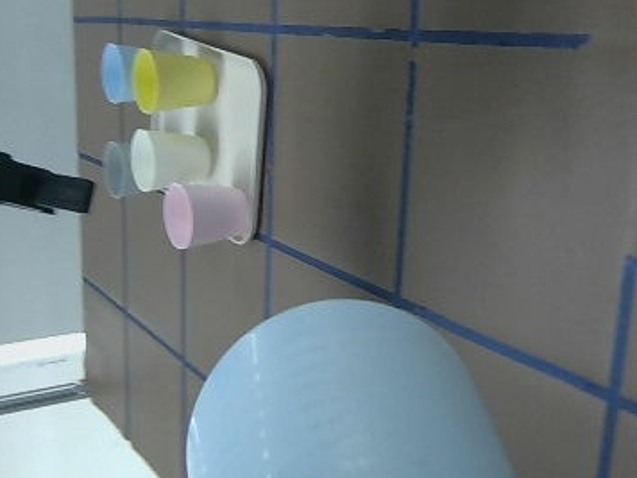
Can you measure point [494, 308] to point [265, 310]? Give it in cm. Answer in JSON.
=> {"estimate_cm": 38.5}
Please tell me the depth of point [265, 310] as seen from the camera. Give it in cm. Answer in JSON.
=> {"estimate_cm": 98.7}
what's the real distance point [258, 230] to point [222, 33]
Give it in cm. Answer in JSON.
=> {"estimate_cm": 24.4}
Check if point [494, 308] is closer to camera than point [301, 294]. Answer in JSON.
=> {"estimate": true}
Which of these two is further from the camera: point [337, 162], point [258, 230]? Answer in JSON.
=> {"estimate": "point [258, 230]"}
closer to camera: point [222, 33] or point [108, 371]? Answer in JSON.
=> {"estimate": "point [222, 33]"}
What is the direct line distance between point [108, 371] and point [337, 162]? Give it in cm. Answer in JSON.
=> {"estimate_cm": 85.7}
